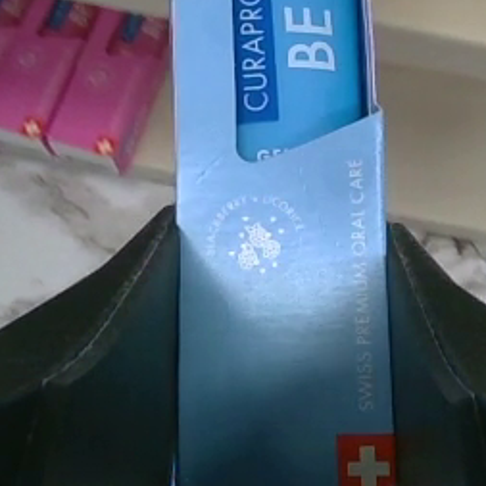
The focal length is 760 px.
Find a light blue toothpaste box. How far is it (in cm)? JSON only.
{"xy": [283, 300], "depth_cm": 12.6}
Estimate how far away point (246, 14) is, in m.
0.138
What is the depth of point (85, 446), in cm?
7.3
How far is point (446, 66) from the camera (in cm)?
24.3
